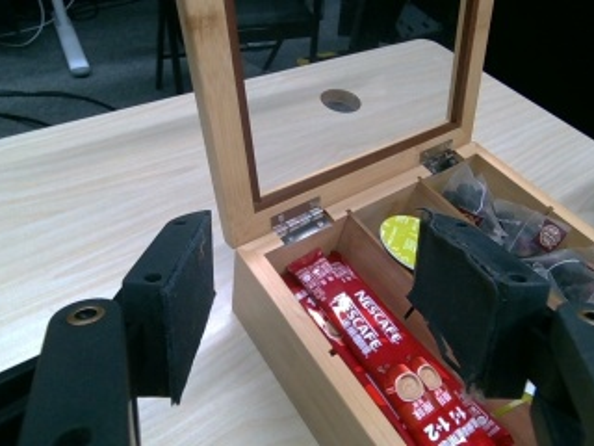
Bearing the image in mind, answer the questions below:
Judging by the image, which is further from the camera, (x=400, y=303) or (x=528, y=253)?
(x=528, y=253)

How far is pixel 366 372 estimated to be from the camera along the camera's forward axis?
223 millimetres

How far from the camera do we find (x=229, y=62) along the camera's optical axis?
7.47 inches

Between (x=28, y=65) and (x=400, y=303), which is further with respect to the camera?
(x=28, y=65)

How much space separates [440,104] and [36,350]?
0.333 meters

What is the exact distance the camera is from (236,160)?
8.40 inches

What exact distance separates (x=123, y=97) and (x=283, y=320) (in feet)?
4.851

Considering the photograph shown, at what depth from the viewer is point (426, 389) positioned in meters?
0.215

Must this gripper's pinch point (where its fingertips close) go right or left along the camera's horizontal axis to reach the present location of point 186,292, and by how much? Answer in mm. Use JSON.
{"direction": "left", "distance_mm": 28}

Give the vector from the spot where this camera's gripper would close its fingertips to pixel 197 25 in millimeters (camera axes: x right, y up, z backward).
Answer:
(-49, 95, -61)

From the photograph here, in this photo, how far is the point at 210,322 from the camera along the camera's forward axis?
0.281 m

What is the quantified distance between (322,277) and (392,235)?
0.172 ft

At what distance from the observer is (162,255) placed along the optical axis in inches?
3.18

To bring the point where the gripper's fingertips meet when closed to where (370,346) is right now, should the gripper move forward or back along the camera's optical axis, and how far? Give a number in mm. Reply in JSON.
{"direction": "forward", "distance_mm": 111}

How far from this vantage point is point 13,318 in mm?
261

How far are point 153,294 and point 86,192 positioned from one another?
31.5cm

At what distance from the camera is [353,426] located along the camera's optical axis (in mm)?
190

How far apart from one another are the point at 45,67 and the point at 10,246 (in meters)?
1.541

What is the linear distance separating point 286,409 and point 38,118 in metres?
1.448

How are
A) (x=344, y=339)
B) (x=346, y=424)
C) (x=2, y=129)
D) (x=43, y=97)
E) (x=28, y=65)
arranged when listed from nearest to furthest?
(x=346, y=424), (x=344, y=339), (x=2, y=129), (x=43, y=97), (x=28, y=65)

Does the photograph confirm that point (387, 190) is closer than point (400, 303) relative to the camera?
No

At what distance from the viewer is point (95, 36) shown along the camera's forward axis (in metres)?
1.701

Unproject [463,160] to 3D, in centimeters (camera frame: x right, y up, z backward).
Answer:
(13.1, 4.9, -32.4)

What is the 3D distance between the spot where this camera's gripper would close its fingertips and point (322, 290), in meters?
0.138

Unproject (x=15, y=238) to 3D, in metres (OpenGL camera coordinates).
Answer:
(-0.217, -0.012, -0.300)

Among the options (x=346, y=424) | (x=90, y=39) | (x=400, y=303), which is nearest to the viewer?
(x=346, y=424)

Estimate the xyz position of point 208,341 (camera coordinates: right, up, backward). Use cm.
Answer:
(-6.0, -8.0, -27.2)
